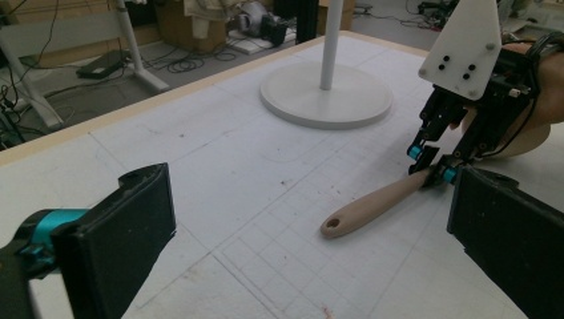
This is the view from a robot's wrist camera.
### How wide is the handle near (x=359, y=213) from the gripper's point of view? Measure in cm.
2.2 cm

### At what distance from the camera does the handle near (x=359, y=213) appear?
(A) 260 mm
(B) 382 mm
A

